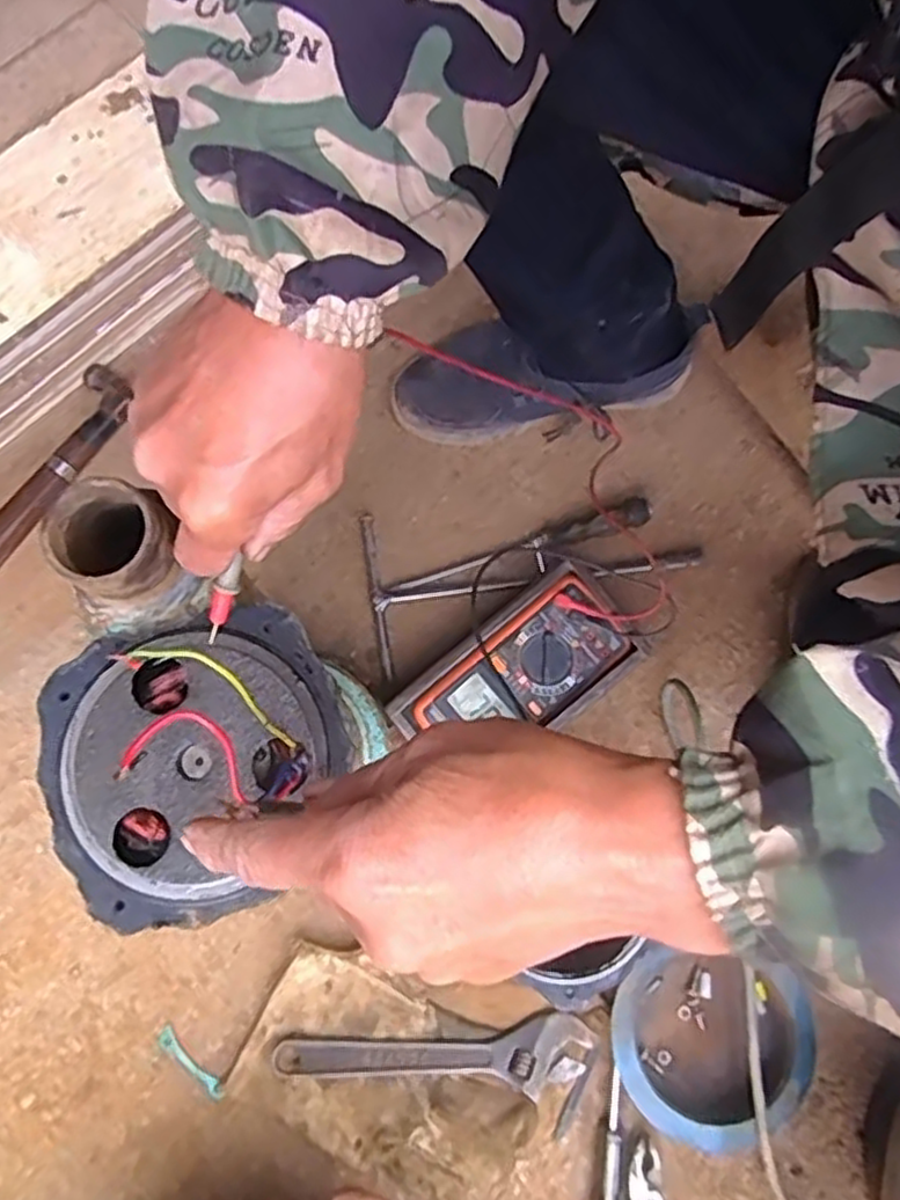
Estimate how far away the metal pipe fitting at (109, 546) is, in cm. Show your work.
Edge pixels: (40, 536), (176, 536)
Physical size across the view ≈ 6.2 cm
Size in the image = 176 - 40 = 136 px
Focal length ≈ 790 px
Distance from the camera = focal length · physical size / size in the image = 790 · 6.2 / 136 = 36.0 cm
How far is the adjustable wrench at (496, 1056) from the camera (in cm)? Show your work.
Edge pixels: (274, 1071), (596, 1040)
Physical size across the view ≈ 25.4 cm
Size in the image = √((596 - 274)² + (1071 - 1040)²) = 323 px
Distance from the camera = focal length · physical size / size in the image = 790 · 25.4 / 323 = 62.1 cm
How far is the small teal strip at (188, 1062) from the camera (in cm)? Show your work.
Edge pixels: (160, 1031), (222, 1097)
Physical size across the view ≈ 7.2 cm
Size in the image = √((222 - 160)² + (1097 - 1031)²) = 91 px
Distance from the camera = focal length · physical size / size in the image = 790 · 7.2 / 91 = 62.5 cm
